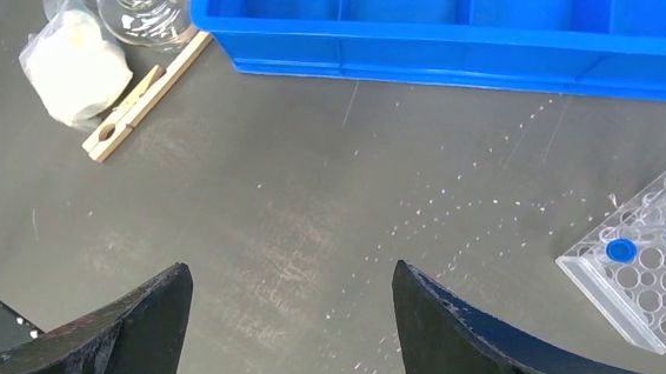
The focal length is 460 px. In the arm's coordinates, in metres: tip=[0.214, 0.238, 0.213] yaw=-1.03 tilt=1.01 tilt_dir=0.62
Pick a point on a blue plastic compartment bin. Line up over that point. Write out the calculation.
Blue plastic compartment bin: at (545, 7)
Spot straight below the gripper: (331, 271)
Gap right in the image ≈ 0.160 m
Gap up in the image ≈ 0.193 m
Image right, in the arm's axes = (cos(yaw), sin(yaw)) = (cos(-1.03), sin(-1.03)) = (0.515, -0.857)
Image up, in the arm's axes = (-sin(yaw), cos(yaw)) = (0.857, 0.515)
Move = gap right × image right + gap up × image up = 0.160 × (0.515, -0.857) + 0.193 × (0.857, 0.515) = (0.248, -0.038) m
New position = tip + move = (0.214, 0.238) + (0.248, -0.038) = (0.462, 0.200) m
Distance to move = √(0.248² + (-0.038)²) = 0.251 m
Lined up before the move (within 0.02 m)? 0.251 ≥ 0.02, so no
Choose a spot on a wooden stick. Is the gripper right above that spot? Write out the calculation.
Wooden stick: at (145, 104)
Spot straight below the gripper: (331, 271)
Gap right in the image ≈ -0.143 m
Gap up in the image ≈ 0.130 m
Image right, in the arm's axes = (cos(yaw), sin(yaw)) = (cos(-1.03), sin(-1.03)) = (0.515, -0.857)
Image up, in the arm's axes = (-sin(yaw), cos(yaw)) = (0.857, 0.515)
Move = gap right × image right + gap up × image up = -0.143 × (0.515, -0.857) + 0.130 × (0.857, 0.515) = (0.038, 0.190) m
New position = tip + move = (0.214, 0.238) + (0.038, 0.190) = (0.252, 0.428) m
Distance to move = √(0.038² + 0.190²) = 0.194 m
Lined up (within 0.02 m)? 0.194 ≥ 0.02, so no
